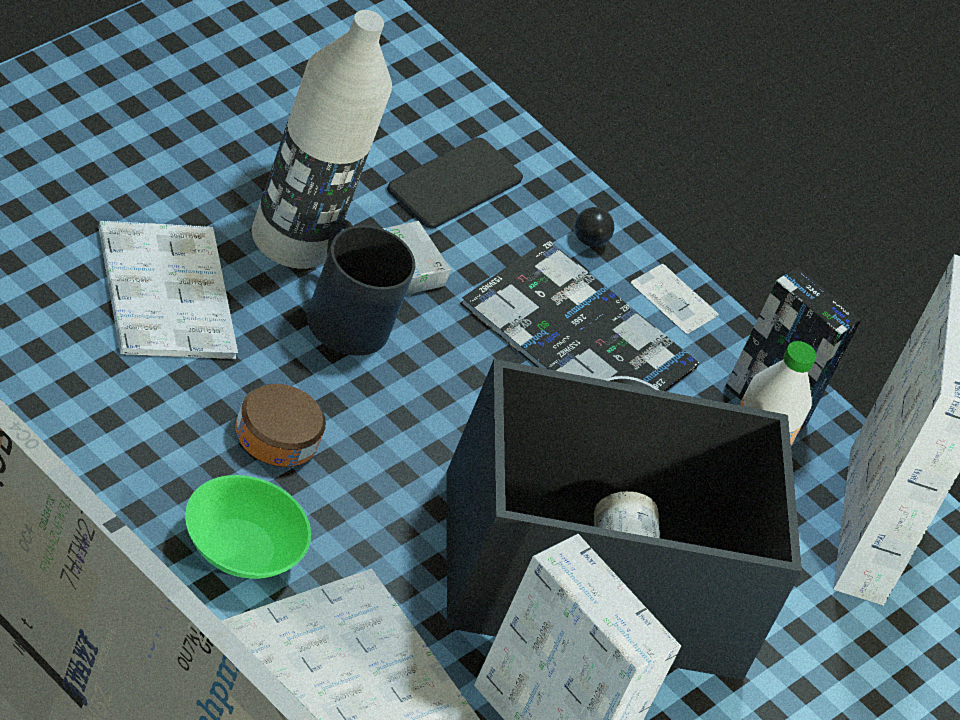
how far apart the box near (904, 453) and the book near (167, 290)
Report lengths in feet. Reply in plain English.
The box near (904, 453) and the book near (167, 290) are 2.5 ft apart.
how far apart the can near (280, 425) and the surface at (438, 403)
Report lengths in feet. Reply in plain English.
The can near (280, 425) and the surface at (438, 403) are 0.7 ft apart.
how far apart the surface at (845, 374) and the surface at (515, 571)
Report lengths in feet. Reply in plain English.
The surface at (845, 374) and the surface at (515, 571) are 6.3 ft apart.
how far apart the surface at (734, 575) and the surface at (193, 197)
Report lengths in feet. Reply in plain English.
The surface at (734, 575) and the surface at (193, 197) are 2.4 ft apart.
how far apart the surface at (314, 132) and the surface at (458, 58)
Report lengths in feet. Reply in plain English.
The surface at (314, 132) and the surface at (458, 58) are 1.5 ft apart.
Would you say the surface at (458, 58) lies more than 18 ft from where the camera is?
Nope.
